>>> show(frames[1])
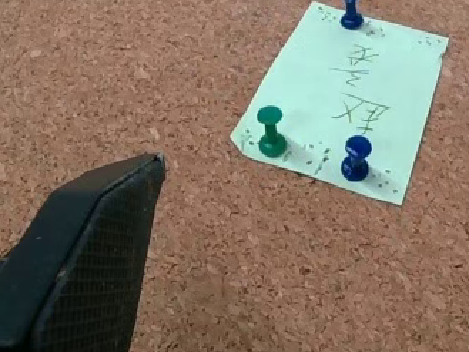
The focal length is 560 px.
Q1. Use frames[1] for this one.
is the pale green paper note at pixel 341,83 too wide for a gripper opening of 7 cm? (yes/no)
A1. No

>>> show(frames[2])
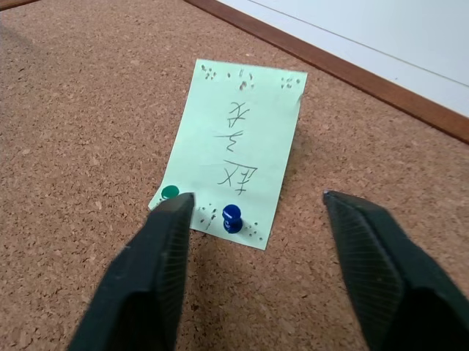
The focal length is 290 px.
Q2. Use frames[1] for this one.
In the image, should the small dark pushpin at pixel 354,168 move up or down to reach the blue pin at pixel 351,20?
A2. Up

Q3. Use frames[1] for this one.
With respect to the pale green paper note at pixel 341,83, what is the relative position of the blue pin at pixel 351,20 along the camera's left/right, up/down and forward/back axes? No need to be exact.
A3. 1 cm to the right, 2 cm up, 2 cm forward

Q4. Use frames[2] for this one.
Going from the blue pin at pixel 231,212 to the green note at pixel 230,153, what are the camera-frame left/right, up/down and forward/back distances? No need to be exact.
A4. 0 cm to the left, 2 cm up, 2 cm forward

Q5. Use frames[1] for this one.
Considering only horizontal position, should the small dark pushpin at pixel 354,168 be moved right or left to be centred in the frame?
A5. Left

